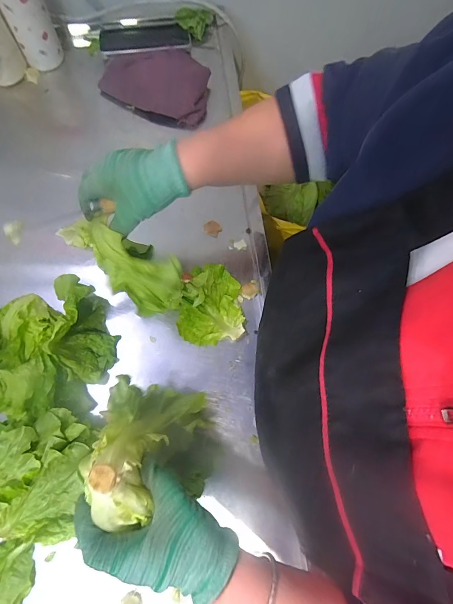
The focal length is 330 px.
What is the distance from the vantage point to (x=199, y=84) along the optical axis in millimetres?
598

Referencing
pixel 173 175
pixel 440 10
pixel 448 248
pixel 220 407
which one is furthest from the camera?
pixel 440 10

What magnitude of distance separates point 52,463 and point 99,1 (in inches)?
30.70

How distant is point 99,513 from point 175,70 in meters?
0.66

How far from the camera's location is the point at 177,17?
62.1 centimetres

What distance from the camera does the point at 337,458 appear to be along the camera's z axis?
209 millimetres

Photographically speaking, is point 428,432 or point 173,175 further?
point 173,175

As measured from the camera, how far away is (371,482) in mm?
198

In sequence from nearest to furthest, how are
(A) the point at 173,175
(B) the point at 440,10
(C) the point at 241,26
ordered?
1. (A) the point at 173,175
2. (C) the point at 241,26
3. (B) the point at 440,10

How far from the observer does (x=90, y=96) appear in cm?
65.3

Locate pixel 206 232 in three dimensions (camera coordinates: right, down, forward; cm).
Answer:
(-3.2, -10.8, 52.0)

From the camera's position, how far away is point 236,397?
444mm

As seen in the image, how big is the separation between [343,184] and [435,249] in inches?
2.79

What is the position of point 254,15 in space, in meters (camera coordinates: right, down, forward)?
(0.044, -0.480, 0.576)

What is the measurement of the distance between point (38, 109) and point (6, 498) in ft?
2.17

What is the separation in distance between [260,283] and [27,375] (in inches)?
12.58

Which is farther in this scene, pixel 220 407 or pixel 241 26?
pixel 241 26

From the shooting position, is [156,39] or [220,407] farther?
[156,39]

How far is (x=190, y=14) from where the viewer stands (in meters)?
0.62

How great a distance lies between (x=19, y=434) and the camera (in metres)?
0.36

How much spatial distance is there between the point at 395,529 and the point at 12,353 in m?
0.40

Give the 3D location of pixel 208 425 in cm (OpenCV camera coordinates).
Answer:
(-2.3, 15.4, 40.4)

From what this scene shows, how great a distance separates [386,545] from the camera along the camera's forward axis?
0.19 metres
